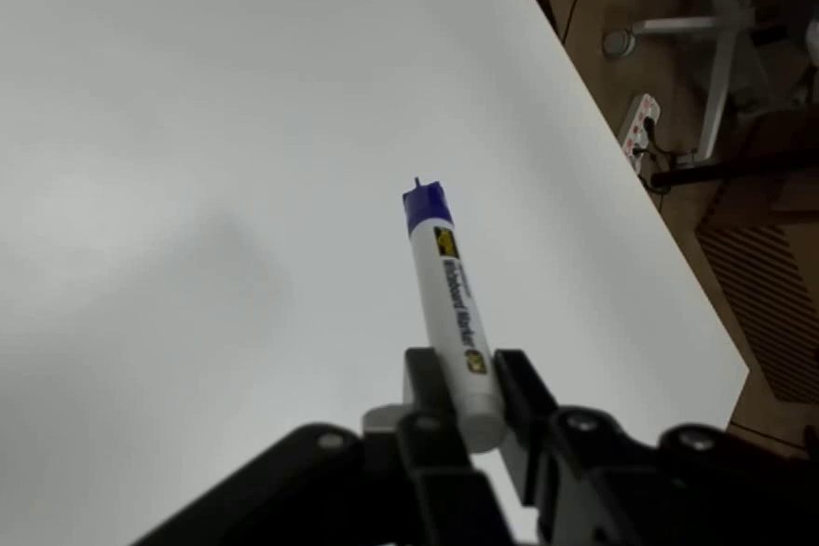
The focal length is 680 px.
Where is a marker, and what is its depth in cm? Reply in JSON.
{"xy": [452, 304], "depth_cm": 17.5}
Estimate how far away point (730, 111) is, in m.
2.031
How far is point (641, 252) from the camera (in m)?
0.525
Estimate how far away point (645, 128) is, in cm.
173.9
